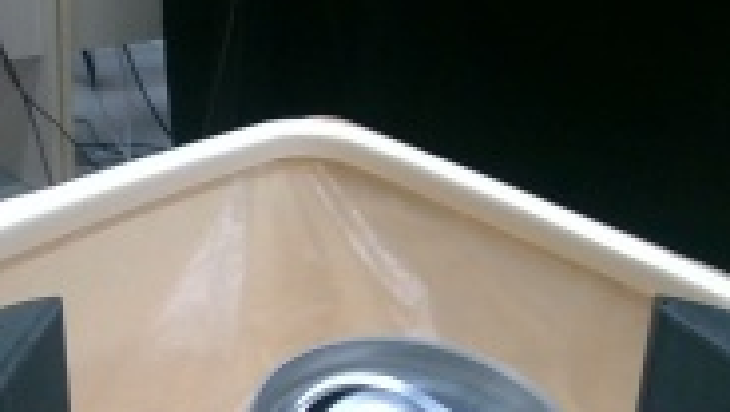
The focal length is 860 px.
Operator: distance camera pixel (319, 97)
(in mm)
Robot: Approx. 1363 millimeters
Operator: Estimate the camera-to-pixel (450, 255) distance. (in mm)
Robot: Approx. 257 millimeters
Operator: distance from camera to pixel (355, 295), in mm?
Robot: Approx. 273 millimeters
